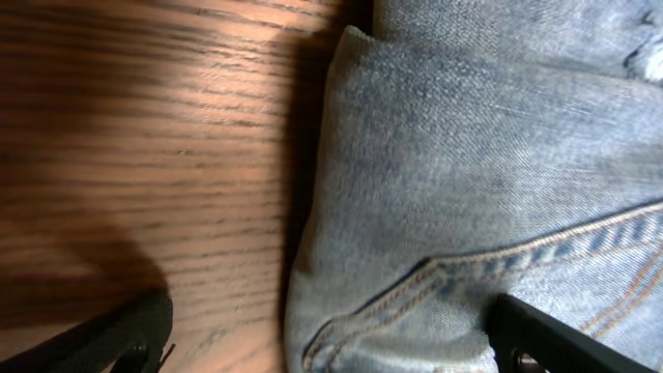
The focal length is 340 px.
Please tell me whether point (110, 323) or point (469, 304) is farther from the camera.
Point (469, 304)
What's the distance to point (643, 116) from the camera position?
Approx. 10.9 centimetres
Depth ordering question: point (260, 24) in front of point (353, 339) relative to the camera?
Yes
What is the distance between the camera and point (431, 86)?
Approx. 8.5 centimetres
need distance point (260, 24) to point (643, 116)
Approx. 12.4 centimetres
